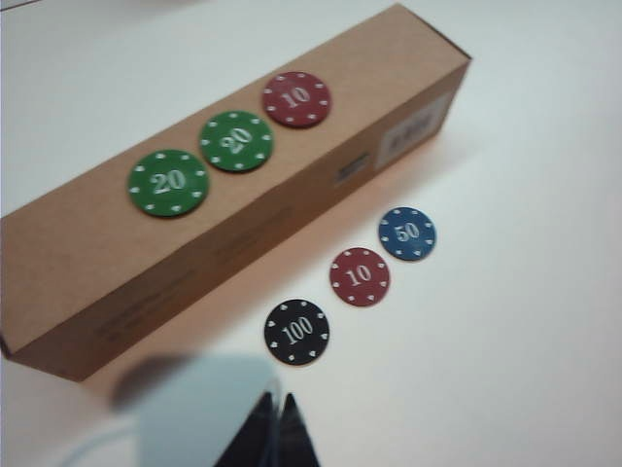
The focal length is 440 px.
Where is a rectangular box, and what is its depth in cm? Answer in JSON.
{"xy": [98, 253], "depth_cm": 20.3}
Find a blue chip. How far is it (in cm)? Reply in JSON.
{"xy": [407, 234], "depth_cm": 29.1}
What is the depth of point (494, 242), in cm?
29.4
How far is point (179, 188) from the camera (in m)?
0.217
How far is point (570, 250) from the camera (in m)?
0.296
